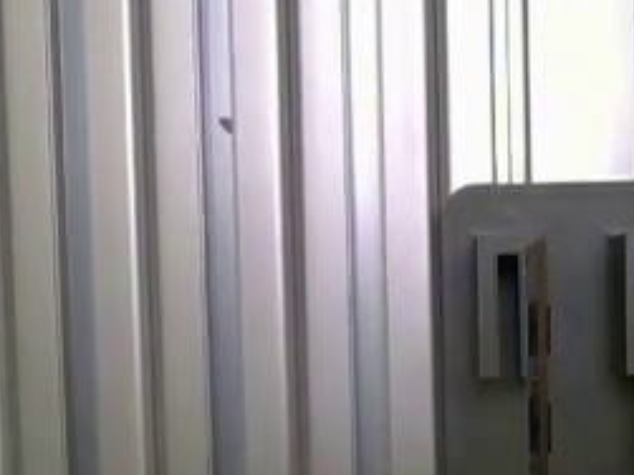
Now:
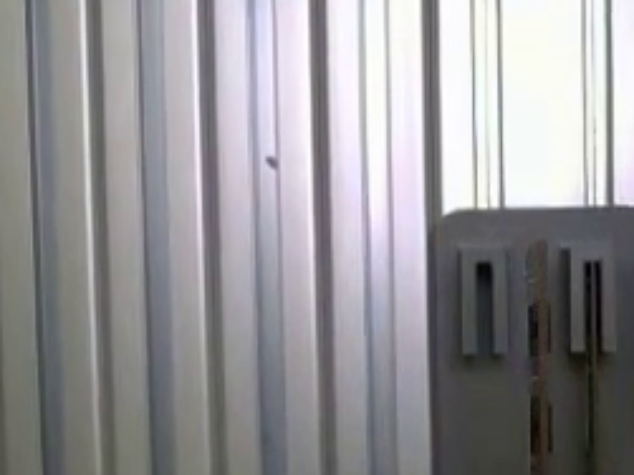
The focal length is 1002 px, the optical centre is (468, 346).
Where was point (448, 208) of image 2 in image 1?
[458, 183]
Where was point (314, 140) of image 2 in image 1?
[281, 93]
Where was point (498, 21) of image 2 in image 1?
out of view
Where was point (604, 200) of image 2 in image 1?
out of view
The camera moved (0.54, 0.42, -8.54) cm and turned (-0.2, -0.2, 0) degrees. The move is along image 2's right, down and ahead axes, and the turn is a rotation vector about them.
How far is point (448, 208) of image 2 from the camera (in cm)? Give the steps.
In image 1: (458, 183)
Lens distortion: small
With the camera's turn undone = (458, 183) rotated by (0.2, 0.2, 0) degrees = (461, 179)
Shift in y = 179 - 208 = -29 px
Pixels from centre = 179 - 346 = -167 px
Depth = (focal length · move down - pixels from centre · move ahead) / shift = (1002 · 0.42 - (-167) · (-8.54)) / (-29) = (420.84 - 1426.18) / (-29) = -1005.34 / (-29) = 34.7 cm
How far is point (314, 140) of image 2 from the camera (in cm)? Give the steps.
In image 1: (281, 93)
Lens distortion: small
With the camera's turn undone = (281, 93) rotated by (0.2, 0.2, 0) degrees = (284, 89)
Shift in y = 89 - 140 = -51 px
Pixels from centre = 89 - 346 = -257 px
Depth = (focal length · move down - pixels from centre · move ahead) / shift = (1002 · 0.42 - (-257) · (-8.54)) / (-51) = (420.84 - 2194.78) / (-51) = -1773.94 / (-51) = 34.8 cm
